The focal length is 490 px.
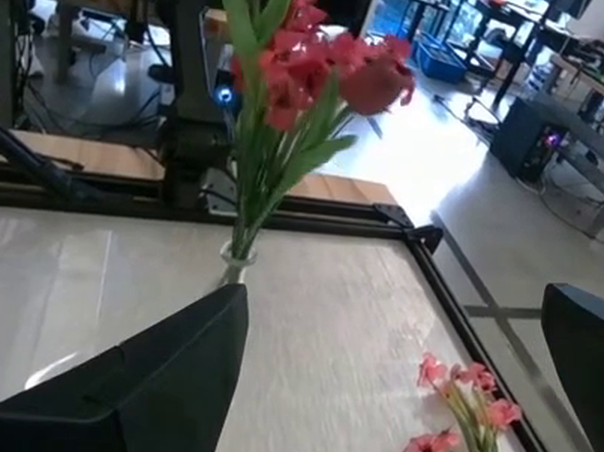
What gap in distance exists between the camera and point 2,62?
1.506m

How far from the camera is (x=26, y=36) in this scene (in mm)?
1543

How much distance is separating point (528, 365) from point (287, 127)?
6.271 ft

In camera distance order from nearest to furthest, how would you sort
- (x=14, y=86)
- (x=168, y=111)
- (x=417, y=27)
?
(x=168, y=111) < (x=14, y=86) < (x=417, y=27)

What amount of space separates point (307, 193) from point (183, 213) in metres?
0.231

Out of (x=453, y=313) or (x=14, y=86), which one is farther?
(x=14, y=86)

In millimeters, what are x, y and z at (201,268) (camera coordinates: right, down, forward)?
(-124, 54, 635)

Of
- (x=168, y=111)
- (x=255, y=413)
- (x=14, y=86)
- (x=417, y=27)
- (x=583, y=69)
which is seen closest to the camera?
(x=255, y=413)

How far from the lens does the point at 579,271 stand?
260.9cm

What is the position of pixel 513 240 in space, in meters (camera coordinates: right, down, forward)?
(1.217, 0.082, 2.682)

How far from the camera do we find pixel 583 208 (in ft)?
10.553

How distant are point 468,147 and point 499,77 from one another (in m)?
1.733

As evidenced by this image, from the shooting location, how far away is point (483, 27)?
15.630ft

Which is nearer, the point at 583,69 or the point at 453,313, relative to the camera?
the point at 453,313

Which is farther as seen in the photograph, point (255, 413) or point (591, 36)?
point (591, 36)

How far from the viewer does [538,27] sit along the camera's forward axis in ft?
11.625

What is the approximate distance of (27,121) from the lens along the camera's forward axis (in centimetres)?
172.5

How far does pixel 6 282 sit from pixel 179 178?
8.98 inches

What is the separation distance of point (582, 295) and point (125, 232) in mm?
623

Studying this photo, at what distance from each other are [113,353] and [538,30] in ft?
13.858

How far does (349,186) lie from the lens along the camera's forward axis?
905 mm

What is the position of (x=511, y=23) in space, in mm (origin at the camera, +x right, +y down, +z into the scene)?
(2080, -2020, 4598)

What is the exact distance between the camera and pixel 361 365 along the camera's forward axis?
57.3 cm
